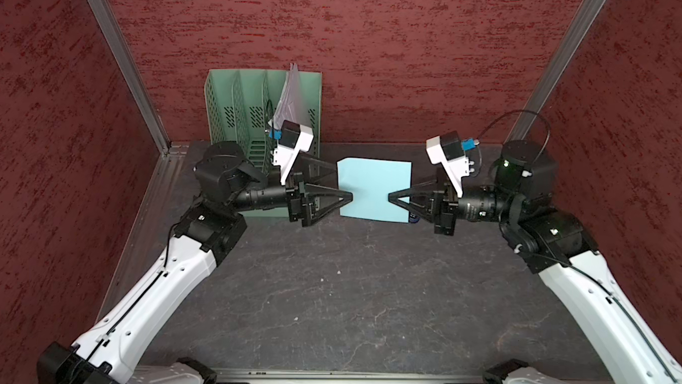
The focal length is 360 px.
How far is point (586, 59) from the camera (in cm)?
92.4
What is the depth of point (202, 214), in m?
0.54
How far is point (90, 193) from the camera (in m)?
0.87
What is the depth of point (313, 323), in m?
0.86
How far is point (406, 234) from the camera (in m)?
1.02
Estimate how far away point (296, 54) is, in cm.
100.7
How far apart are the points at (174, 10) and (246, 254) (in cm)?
65.2
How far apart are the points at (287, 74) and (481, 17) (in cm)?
52.1
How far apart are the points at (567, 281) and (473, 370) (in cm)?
45.9
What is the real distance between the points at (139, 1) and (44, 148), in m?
0.42
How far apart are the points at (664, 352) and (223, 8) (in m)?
1.02
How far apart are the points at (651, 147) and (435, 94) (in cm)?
52.8
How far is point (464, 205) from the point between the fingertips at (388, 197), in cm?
11.7
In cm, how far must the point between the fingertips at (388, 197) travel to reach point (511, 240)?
18.6
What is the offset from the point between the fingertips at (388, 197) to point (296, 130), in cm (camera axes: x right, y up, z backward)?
-14.6, 10.1, 6.5
